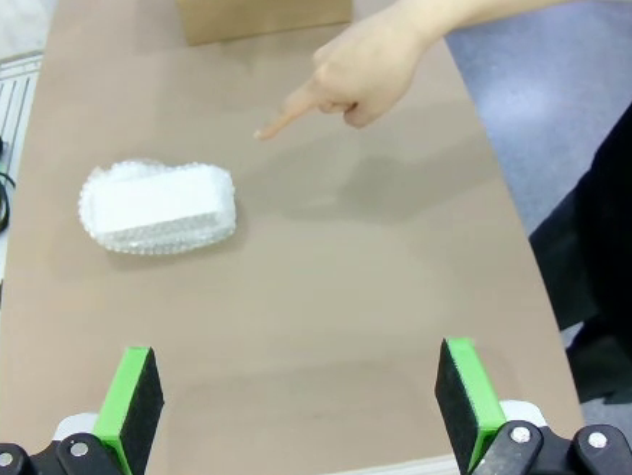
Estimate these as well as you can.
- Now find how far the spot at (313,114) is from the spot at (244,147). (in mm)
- Around 96mm, point to point.
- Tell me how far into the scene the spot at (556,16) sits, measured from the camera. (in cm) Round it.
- 208cm.
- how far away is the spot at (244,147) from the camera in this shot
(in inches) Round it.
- It's roughly 24in from the lens.
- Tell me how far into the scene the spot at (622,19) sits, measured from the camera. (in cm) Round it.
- About 210cm from the camera.
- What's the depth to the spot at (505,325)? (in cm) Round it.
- Close to 51cm.
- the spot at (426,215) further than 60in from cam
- no
